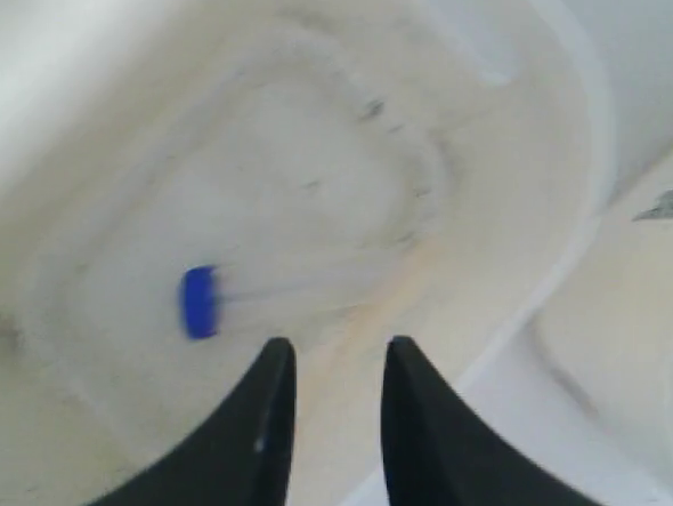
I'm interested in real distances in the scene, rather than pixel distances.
d(the spot at (120, 238), the spot at (25, 330)):
6.6 centimeters
the spot at (245, 354) vs the spot at (454, 434) farther:
The spot at (245, 354)
lens-to-spot at (25, 330) distance:
29.3 centimeters
sensor-to-spot at (210, 433) distance:
8.1 centimeters
the spot at (210, 433) distance from the spot at (454, 434):
3.5 centimeters
the spot at (414, 351) depth (from camera):
11.1 centimeters
the spot at (120, 238) depth estimate:
29.4 centimeters
